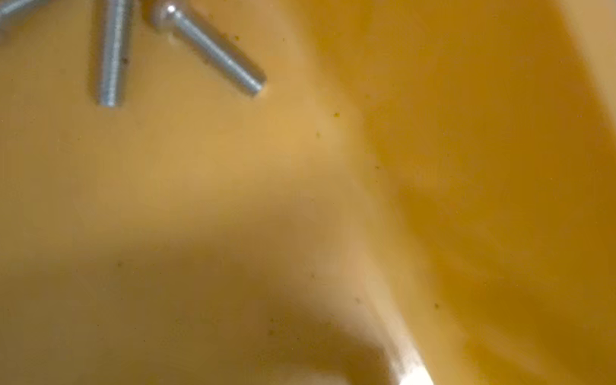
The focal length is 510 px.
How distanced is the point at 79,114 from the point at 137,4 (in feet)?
0.073

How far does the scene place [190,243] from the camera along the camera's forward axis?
10.2cm

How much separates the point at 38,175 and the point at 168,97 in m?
0.027

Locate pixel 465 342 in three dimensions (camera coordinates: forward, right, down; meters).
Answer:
(0.103, 0.032, 0.028)

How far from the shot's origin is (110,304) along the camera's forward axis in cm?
10.1

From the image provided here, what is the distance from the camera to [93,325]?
101mm

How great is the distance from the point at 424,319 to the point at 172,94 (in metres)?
0.066

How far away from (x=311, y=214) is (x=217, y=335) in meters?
0.028

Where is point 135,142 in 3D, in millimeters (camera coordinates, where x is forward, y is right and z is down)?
(100, -32, -9)

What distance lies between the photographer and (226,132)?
4.02 inches

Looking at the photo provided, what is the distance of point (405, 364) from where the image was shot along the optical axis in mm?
107

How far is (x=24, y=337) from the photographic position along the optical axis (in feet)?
0.328

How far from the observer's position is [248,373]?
105 mm

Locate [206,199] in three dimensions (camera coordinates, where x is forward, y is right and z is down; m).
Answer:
(0.102, -0.019, 0.001)

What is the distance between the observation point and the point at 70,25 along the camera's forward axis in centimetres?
9.8

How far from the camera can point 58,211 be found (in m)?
0.100

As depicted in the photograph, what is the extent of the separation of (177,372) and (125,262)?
2.2 cm

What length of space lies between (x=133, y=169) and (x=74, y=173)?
0.010 m
